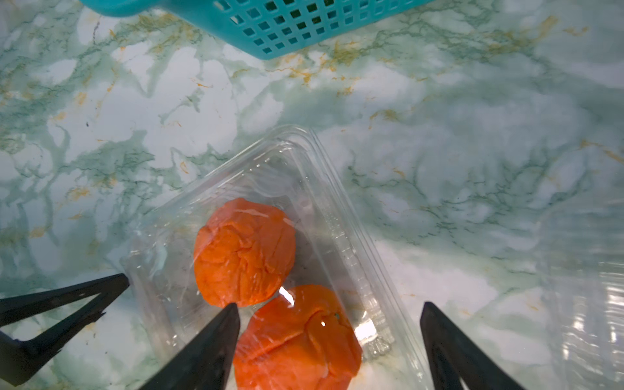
Prompt: If the hand keeps moving straight where it points, how far until the fingertips are level with the container at <297, 141>? Round it. Answer in a sentence.
Response: Moving straight along its axis, the tool tip reaches the level of the container at <297, 141> after 0.12 m.

Prompt: In the wrist-mounted camera's picture, how far above or below the tool's aim does the container at <297, 141> appear? Round it. Answer in a sentence.
Response: For the arm to point straight at the container at <297, 141>, its up/down shift in the gripper's own frame is 0.04 m up.

Prompt: Relative to the TCP, is the container at <297, 141> off to the right? Yes or no?
Response: No.

